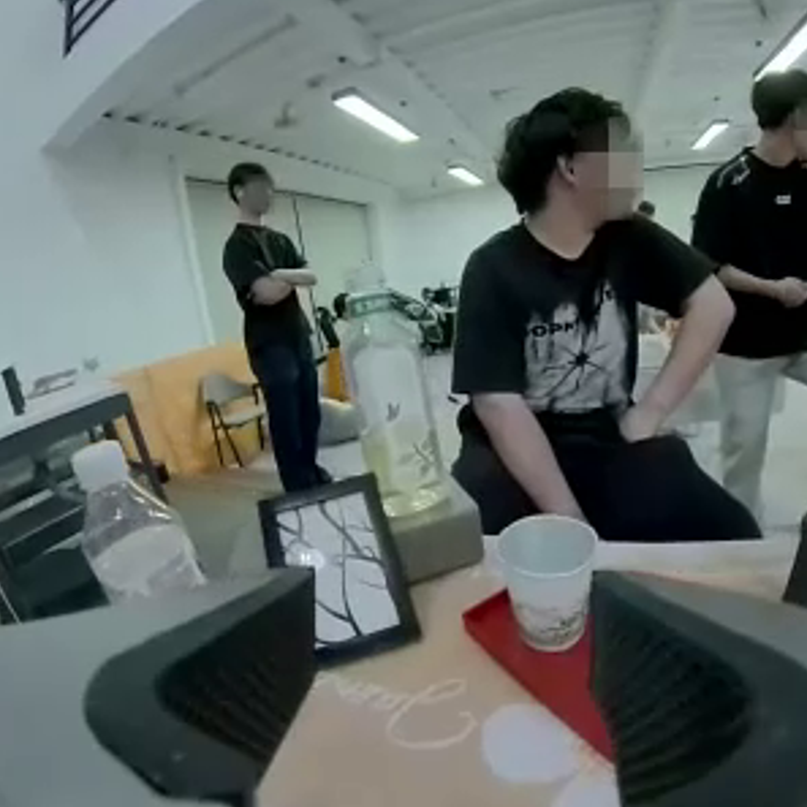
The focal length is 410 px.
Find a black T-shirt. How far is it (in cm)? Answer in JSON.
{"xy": [542, 327], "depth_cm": 71.7}
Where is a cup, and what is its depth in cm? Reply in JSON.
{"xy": [542, 552], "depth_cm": 30.0}
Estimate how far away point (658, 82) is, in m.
2.843
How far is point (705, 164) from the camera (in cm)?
436.3
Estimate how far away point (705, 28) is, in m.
2.133
